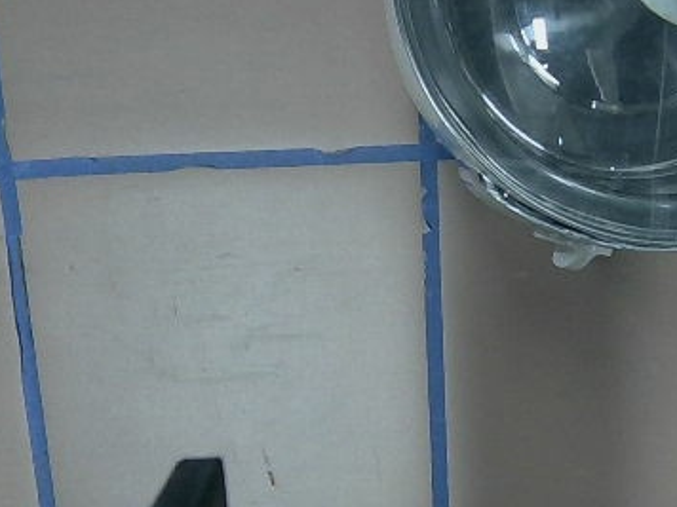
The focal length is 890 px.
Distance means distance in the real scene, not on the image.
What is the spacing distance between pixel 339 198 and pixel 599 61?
0.532ft

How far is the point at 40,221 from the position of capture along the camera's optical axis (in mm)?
522

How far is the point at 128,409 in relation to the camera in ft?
1.773

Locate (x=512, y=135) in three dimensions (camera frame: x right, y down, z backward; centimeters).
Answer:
(7.3, -5.0, -37.0)

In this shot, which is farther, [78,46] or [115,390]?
[115,390]

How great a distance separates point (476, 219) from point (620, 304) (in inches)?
3.87

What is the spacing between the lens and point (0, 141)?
0.516m

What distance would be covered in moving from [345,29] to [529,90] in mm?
113

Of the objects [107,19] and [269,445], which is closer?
[107,19]

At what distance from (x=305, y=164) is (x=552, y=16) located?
159 mm

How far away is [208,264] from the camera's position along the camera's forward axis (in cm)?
51.9

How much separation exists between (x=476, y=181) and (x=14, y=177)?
0.887 feet

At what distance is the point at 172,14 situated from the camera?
49.5 cm

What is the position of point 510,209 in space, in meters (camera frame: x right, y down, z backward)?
(0.077, -0.020, -0.395)

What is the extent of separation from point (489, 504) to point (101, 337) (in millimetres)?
250

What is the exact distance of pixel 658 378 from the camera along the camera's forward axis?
50.8 cm

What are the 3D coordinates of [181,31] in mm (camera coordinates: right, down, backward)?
(-85, -121, -496)

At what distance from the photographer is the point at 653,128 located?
42.9cm

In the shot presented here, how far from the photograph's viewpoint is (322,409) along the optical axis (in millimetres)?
530

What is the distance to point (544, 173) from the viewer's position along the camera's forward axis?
0.363 metres
